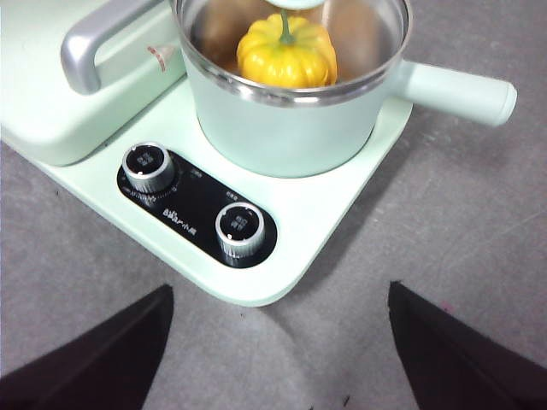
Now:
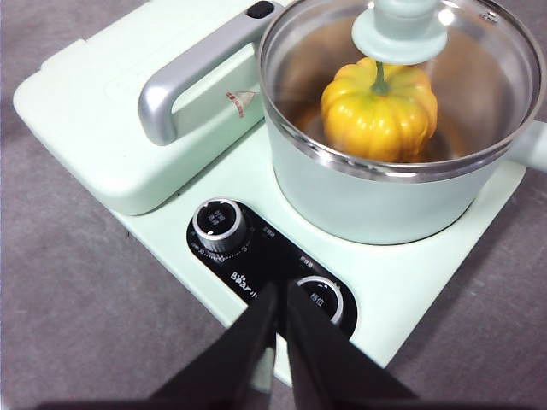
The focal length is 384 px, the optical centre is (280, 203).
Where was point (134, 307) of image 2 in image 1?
[69, 259]
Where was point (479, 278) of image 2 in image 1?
[380, 207]
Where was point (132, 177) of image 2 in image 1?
[57, 125]
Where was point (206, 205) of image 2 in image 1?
[134, 149]
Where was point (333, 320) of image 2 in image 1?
[255, 236]
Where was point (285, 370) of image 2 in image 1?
[217, 283]
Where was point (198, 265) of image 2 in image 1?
[131, 205]
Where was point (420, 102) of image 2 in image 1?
[320, 52]
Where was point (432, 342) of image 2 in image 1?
[343, 260]
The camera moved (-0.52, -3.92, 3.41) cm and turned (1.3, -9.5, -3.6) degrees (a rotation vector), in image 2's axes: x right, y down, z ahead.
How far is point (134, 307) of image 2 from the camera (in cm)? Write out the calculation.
Match in image 1: (69, 259)
Lens distortion: small
With the camera's turn undone = (69, 259) rotated by (-1.3, 9.5, 3.6) degrees = (142, 253)
Parallax in y = 253 - 307 = -54 px
Pixels from centre = 253 - 203 = 50 px
Depth = (focal length × move down - pixels from centre × move ahead) / parallax = (384 × (-3.92) - 50 × 3.41) / (-54) = (-1505.28 - 170.5) / (-54) = -1675.78 / (-54) = 31.0 cm
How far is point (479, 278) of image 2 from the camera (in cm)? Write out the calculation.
Match in image 1: (380, 207)
Lens distortion: small
With the camera's turn undone = (380, 207) rotated by (-1.3, 9.5, 3.6) degrees = (451, 225)
Parallax in y = 225 - 278 = -53 px
Pixels from centre = 225 - 203 = 22 px
Depth = (focal length × move down - pixels from centre × move ahead) / parallax = (384 × (-3.92) - 22 × 3.41) / (-53) = (-1505.28 - 75.02) / (-53) = -1580.3 / (-53) = 29.8 cm
